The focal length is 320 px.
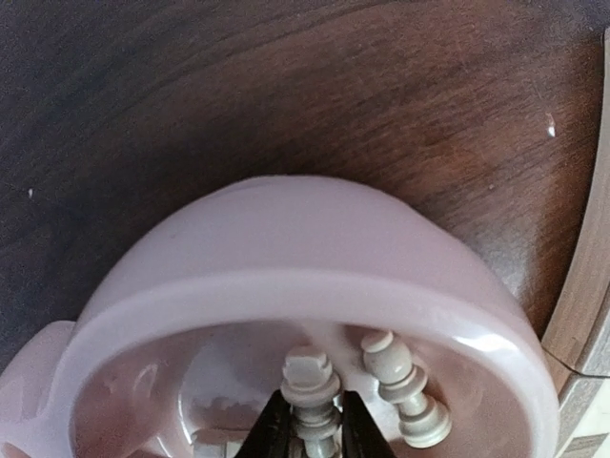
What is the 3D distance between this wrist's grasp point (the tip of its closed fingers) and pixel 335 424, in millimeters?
12

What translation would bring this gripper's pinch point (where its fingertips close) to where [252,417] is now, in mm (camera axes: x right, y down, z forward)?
(-22, 7, 2)

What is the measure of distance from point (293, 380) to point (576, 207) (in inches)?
4.59

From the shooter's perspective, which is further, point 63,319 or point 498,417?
point 63,319

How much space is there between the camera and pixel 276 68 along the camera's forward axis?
88 millimetres

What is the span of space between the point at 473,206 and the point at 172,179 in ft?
0.316

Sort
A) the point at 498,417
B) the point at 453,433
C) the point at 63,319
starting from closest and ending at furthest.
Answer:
the point at 498,417 → the point at 453,433 → the point at 63,319

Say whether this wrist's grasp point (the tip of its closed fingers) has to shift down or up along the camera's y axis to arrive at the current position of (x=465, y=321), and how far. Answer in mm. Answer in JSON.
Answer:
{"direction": "up", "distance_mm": 39}

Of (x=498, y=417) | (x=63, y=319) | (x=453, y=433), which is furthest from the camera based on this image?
(x=63, y=319)

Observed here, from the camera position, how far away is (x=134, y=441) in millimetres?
77

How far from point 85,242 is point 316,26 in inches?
4.32

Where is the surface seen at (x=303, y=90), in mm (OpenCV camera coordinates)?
(-3, -44, 89)

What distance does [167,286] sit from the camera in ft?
0.156

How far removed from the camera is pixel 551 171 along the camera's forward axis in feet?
0.300

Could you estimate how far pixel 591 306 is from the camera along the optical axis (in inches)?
3.14

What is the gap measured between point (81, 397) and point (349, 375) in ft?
0.245

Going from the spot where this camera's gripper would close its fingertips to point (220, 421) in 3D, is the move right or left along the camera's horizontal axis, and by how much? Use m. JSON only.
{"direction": "left", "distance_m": 0.033}

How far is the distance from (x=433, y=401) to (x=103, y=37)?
0.556ft

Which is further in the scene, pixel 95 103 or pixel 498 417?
pixel 95 103

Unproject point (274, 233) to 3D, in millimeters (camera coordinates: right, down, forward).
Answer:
(-7, -1, 56)

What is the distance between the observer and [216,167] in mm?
93

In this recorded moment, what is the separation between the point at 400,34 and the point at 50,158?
0.134m

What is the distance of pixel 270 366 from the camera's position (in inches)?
3.65

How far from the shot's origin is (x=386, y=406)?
9.4 cm

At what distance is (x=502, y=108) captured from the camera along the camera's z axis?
88 millimetres

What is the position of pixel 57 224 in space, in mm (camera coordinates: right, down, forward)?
(-99, -5, 97)
